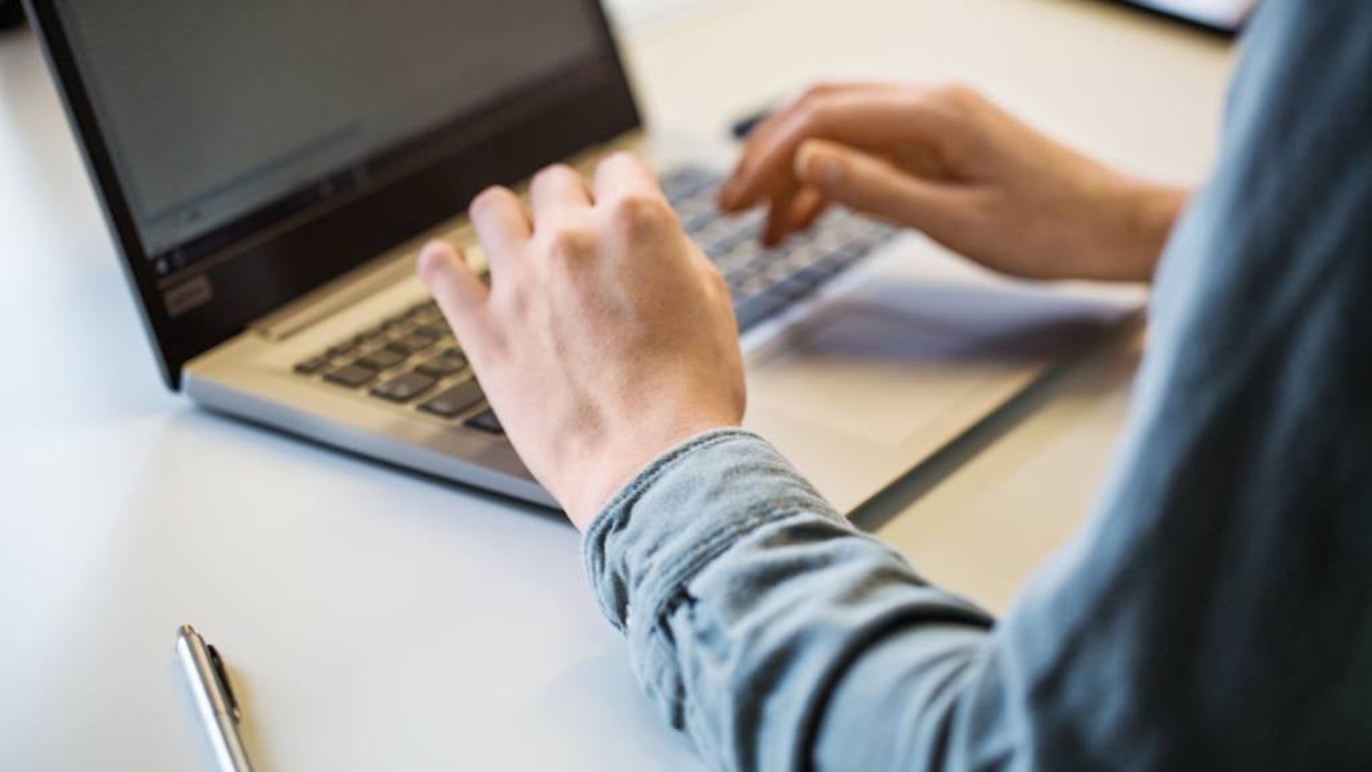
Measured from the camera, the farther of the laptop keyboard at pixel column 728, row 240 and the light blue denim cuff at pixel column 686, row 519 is the laptop keyboard.
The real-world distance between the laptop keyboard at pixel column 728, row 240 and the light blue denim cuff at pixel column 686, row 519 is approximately 302 mm.
